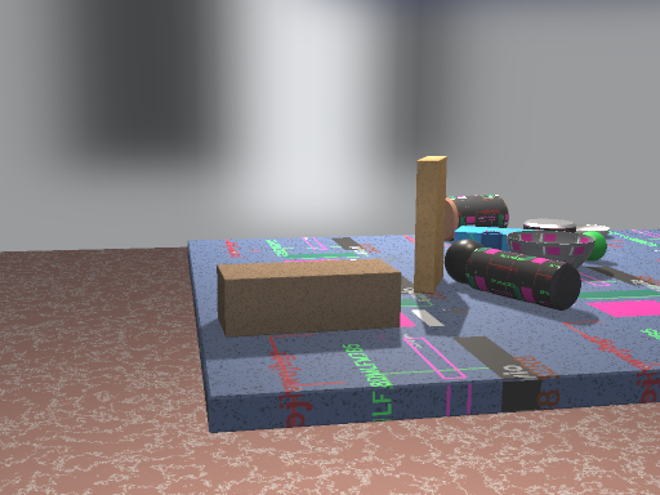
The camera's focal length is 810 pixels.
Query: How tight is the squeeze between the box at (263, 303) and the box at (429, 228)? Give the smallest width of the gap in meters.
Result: approx. 0.098 metres
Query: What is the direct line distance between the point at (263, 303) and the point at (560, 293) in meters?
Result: approx. 0.329 metres
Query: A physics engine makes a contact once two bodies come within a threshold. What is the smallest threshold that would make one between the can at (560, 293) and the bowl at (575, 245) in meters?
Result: approx. 0.104 metres
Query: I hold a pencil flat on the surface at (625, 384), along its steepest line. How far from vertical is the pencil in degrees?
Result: approx. 0°
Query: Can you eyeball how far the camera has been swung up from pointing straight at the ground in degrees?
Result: approx. 80°
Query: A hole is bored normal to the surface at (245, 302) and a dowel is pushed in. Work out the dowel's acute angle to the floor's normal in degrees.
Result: approx. 90°
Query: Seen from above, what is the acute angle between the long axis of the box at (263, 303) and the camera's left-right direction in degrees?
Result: approx. 14°
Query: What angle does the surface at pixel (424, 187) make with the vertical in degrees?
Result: approx. 0°
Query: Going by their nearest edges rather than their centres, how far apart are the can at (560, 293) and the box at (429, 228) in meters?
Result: approx. 0.035 metres
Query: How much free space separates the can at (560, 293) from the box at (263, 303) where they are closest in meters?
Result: approx. 0.139 metres
